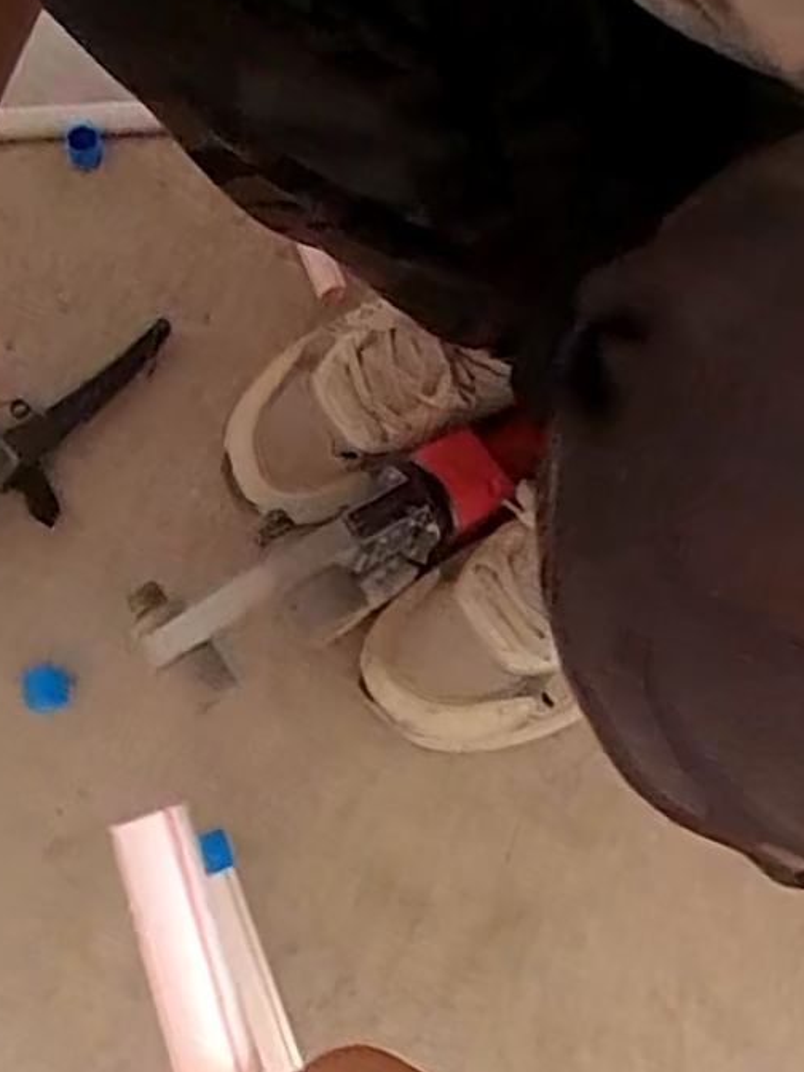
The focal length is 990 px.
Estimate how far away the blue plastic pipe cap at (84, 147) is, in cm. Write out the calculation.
Edges: (84, 122), (84, 171)
Physical size ≈ 3.4 cm
Apparent size = 171 - 122 = 49 px
Depth = focal length × physical size / apparent size = 990 × 3.4 / 49 = 68.7 cm
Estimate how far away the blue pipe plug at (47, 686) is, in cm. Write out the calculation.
Edges: (19, 685), (74, 685)
Physical size ≈ 3.1 cm
Apparent size = 74 - 19 = 55 px
Depth = focal length × physical size / apparent size = 990 × 3.1 / 55 = 55.8 cm
